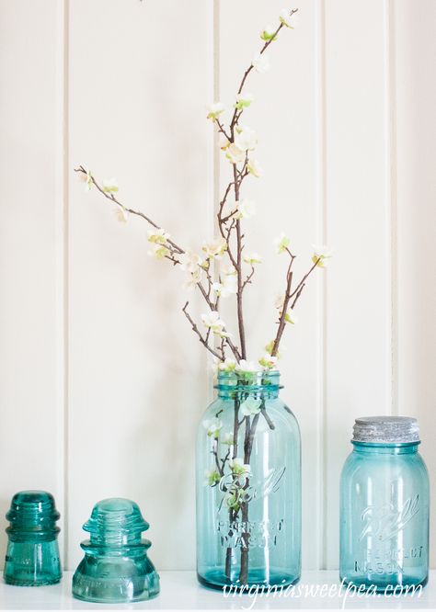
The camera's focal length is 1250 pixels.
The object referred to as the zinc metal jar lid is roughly 7 cm long.
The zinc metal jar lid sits 131 cm from the camera.
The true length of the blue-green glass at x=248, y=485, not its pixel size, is 22 cm.
